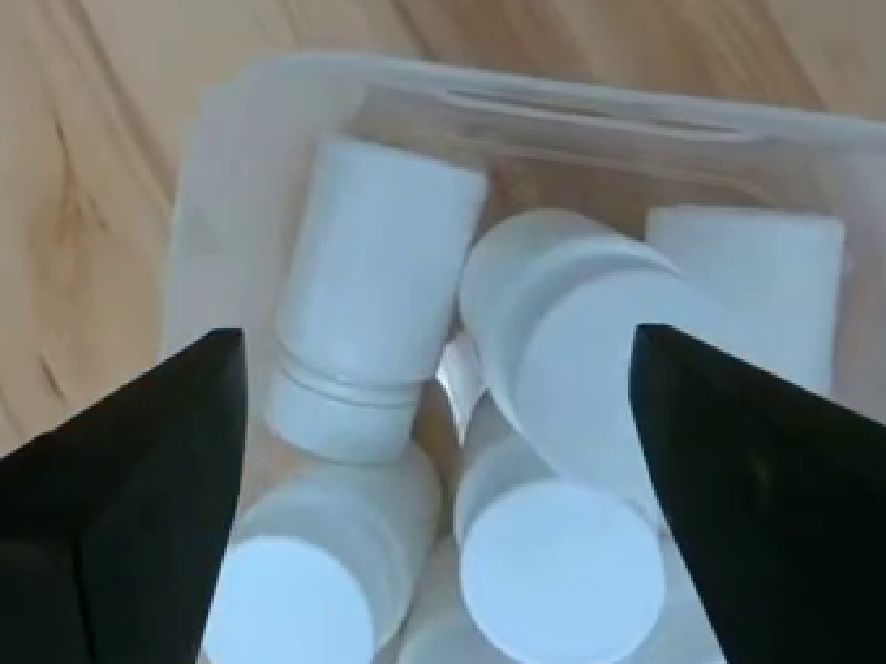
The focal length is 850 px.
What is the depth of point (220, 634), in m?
0.162
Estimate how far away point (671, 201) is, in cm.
21.1
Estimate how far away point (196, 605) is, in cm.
8.5
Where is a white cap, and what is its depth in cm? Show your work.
Position in the image: (564, 391)
Edges: (563, 473), (677, 277)
Size in pixels = √((677 - 563)² + (473 - 277)²) = 227 px
Physical size ≈ 3.5 cm
Distance from the camera = focal length × physical size / size in pixels = 850 × 3.5 / 227 = 13.1 cm
